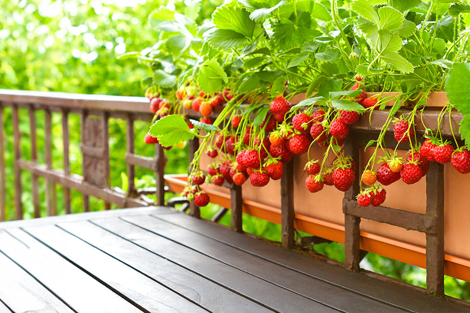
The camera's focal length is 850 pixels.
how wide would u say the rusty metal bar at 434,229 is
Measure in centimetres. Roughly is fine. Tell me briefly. Roughly 2 centimetres.
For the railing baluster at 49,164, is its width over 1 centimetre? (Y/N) Y
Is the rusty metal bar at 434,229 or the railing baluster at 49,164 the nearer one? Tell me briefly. The rusty metal bar is the nearer one.
